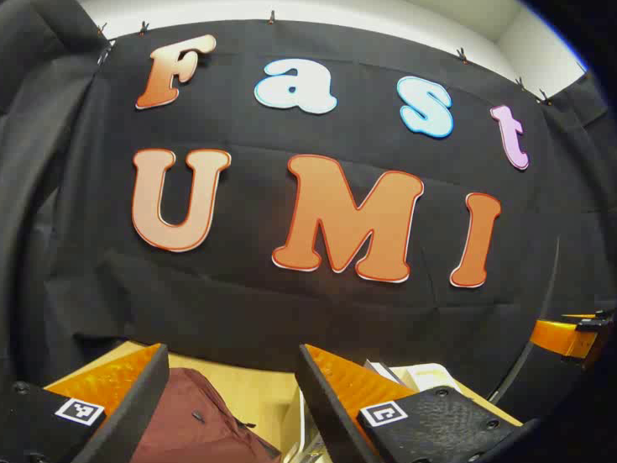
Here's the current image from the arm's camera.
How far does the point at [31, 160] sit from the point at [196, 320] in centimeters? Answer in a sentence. The straight-line distance between the point at [196, 320] and the point at [31, 160] is 71.7 cm.
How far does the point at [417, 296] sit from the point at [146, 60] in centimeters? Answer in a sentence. The straight-line distance between the point at [146, 60] and the point at [417, 296] is 120.8 cm.
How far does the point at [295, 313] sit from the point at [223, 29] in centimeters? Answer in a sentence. The straight-line distance between the point at [223, 29] and the point at [295, 313] is 104.9 cm.
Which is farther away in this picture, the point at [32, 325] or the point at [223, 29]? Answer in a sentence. Of the point at [32, 325] and the point at [223, 29], the one sitting further away is the point at [223, 29].
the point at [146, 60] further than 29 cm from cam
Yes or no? yes
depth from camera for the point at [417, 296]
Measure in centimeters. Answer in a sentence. From where the picture was taken, the point at [417, 296] is about 72.2 cm away.
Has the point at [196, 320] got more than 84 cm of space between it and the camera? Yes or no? no
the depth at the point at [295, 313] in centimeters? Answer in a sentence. In camera coordinates, the point at [295, 313] has a depth of 69.9 cm.
